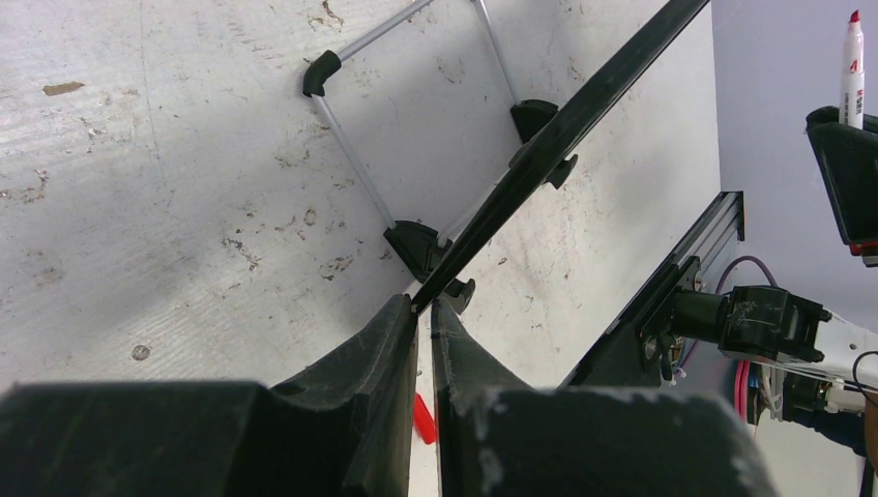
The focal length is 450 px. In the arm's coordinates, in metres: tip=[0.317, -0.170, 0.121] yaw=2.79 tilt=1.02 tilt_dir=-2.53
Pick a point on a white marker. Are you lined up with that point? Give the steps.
White marker: pixel (851, 72)
Spot straight below the gripper: (280, 268)
Gap right in the picture ≈ 0.248 m
Gap up in the picture ≈ 0.108 m
Picture right, in the arm's axes = (cos(yaw), sin(yaw)) = (cos(2.79), sin(2.79)) = (-0.939, 0.344)
Picture up, in the arm's axes = (-sin(yaw), cos(yaw)) = (-0.344, -0.939)
Move = gap right * picture right + gap up * picture up = 0.248 * (-0.939, 0.344) + 0.108 * (-0.344, -0.939) = (-0.270, -0.016) m
New position = tip + move = (0.317, -0.170) + (-0.270, -0.016) = (0.047, -0.186) m
Length of the move = sqrt((-0.270)^2 + (-0.016)^2) = 0.270 m
Lined up (within 0.02 m)? 0.270 >= 0.02, so no
